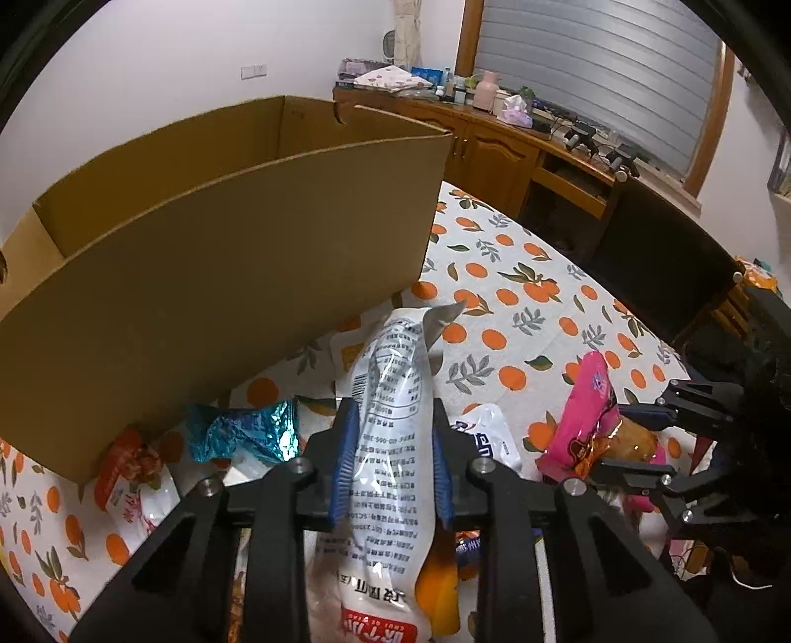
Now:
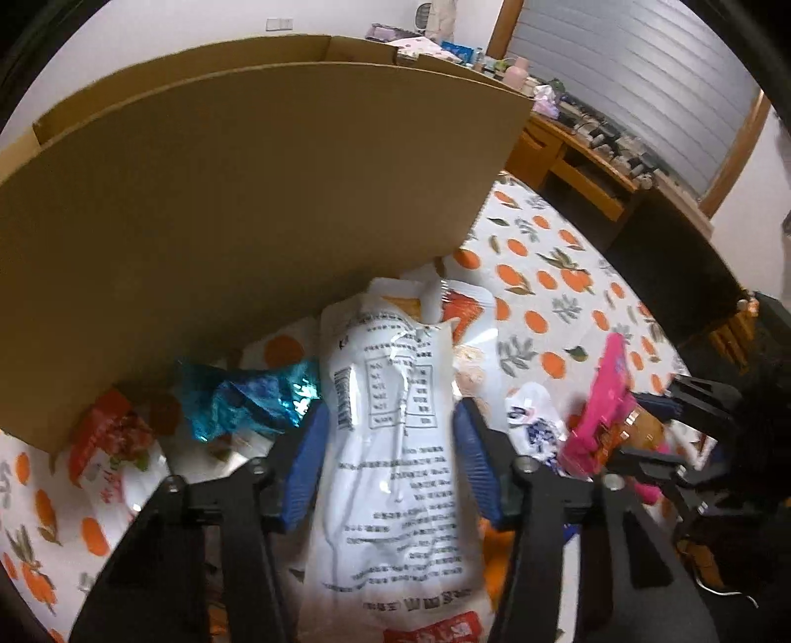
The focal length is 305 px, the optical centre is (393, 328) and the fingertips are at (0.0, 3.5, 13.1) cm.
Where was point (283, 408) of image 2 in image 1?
[267, 439]
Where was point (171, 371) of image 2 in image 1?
[177, 411]
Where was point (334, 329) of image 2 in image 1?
[305, 368]
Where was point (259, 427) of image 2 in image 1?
[252, 452]
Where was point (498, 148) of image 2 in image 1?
[423, 191]
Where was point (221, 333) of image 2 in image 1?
[212, 378]
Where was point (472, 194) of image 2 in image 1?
[411, 234]
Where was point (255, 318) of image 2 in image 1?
[236, 366]
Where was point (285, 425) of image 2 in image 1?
[270, 452]
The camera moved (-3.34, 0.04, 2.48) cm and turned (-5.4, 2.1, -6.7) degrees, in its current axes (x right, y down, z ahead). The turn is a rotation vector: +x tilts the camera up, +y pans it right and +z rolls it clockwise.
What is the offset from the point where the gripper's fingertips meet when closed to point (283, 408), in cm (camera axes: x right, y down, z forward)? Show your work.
In image 1: (267, 439)
Lens distortion: too large to triangulate
Depth: about 12.4 cm
Right of the camera: about -4.8 cm
Down from the camera: about 3.5 cm
From the fingertips = (right, down, depth) - fingertips = (-4.8, 3.5, 12.4) - (0.0, 3.5, 13.1) = (-4.8, 0.0, -0.7) cm
If I closed now, would that point be between the fingertips? maybe
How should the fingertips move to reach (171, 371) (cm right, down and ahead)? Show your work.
In image 1: (177, 411)
Lens distortion: too large to triangulate
Depth: about 11.3 cm
Right of the camera: about -10.3 cm
Down from the camera: about 2.0 cm
From the fingertips = (right, down, depth) - fingertips = (-10.3, 2.0, 11.3) - (0.0, 3.5, 13.1) = (-10.3, -1.5, -1.8) cm
If I closed now, would that point be between the fingertips? no
